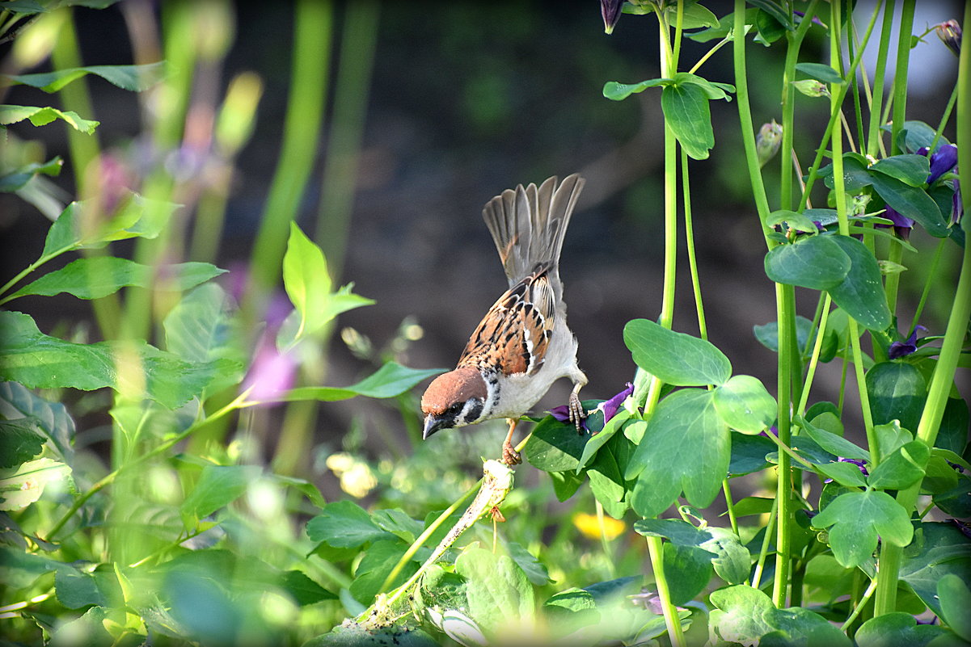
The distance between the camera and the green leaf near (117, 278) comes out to 40.0 cm.
